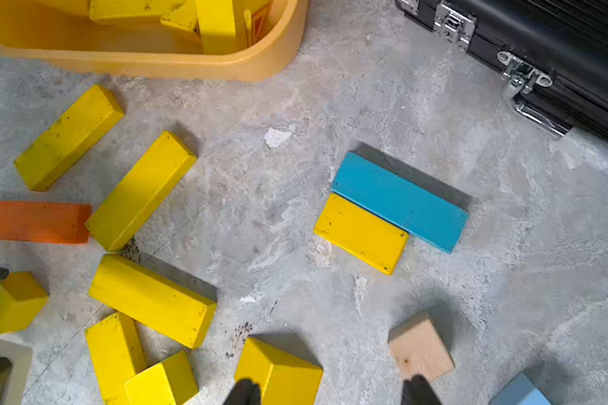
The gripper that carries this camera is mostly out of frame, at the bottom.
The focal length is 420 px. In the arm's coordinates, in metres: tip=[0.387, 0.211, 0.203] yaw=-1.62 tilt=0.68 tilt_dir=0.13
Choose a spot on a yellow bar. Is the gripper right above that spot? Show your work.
Yellow bar: at (354, 228)
Spot straight below the gripper: (360, 304)
Error right in the picture ≈ -0.003 m
Error up in the picture ≈ 0.047 m
Picture right, in the arm's axes = (cos(yaw), sin(yaw)) = (cos(-1.62), sin(-1.62)) = (-0.049, -0.999)
Picture up, in the arm's axes = (-sin(yaw), cos(yaw)) = (0.999, -0.049)
Move = error right × picture right + error up × picture up = -0.003 × (-0.049, -0.999) + 0.047 × (0.999, -0.049) = (0.047, 0.001) m
Goal = tip + move = (0.387, 0.211) + (0.047, 0.001) = (0.434, 0.212) m
Distance to move = √(0.047² + 0.001²) = 0.047 m
Lined up (within 0.02 m)? 0.047 ≥ 0.02, so no
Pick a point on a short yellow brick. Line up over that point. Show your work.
Short yellow brick: at (175, 311)
Spot straight below the gripper: (360, 304)
Error right in the picture ≈ -0.128 m
Error up in the picture ≈ -0.006 m
Picture right, in the arm's axes = (cos(yaw), sin(yaw)) = (cos(-1.62), sin(-1.62)) = (-0.049, -0.999)
Picture up, in the arm's axes = (-sin(yaw), cos(yaw)) = (0.999, -0.049)
Move = error right × picture right + error up × picture up = -0.128 × (-0.049, -0.999) + (-0.006) × (0.999, -0.049) = (0.000, 0.128) m
Goal = tip + move = (0.387, 0.211) + (0.000, 0.128) = (0.387, 0.339) m
Distance to move = √(0.000² + 0.128²) = 0.128 m
Lined up to begin with (within 0.02 m)? 0.128 ≥ 0.02, so no
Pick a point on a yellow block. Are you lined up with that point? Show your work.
Yellow block: at (96, 112)
Spot straight below the gripper: (360, 304)
Error right in the picture ≈ -0.204 m
Error up in the picture ≈ 0.132 m
Picture right, in the arm's axes = (cos(yaw), sin(yaw)) = (cos(-1.62), sin(-1.62)) = (-0.049, -0.999)
Picture up, in the arm's axes = (-sin(yaw), cos(yaw)) = (0.999, -0.049)
Move = error right × picture right + error up × picture up = -0.204 × (-0.049, -0.999) + 0.132 × (0.999, -0.049) = (0.142, 0.197) m
Goal = tip + move = (0.387, 0.211) + (0.142, 0.197) = (0.529, 0.408) m
Distance to move = √(0.142² + 0.197²) = 0.243 m
Lined up (within 0.02 m)? 0.243 ≥ 0.02, so no
